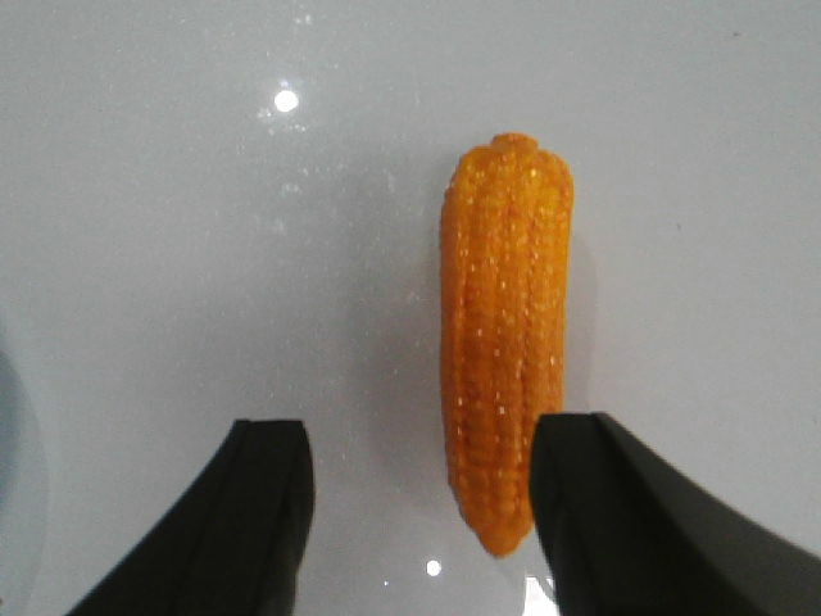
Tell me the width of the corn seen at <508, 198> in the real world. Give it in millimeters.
Approx. 39 millimeters.
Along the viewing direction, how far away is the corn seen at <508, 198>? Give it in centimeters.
Approx. 20.5 centimeters.
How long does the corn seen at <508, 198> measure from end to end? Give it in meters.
Approx. 0.139 meters.
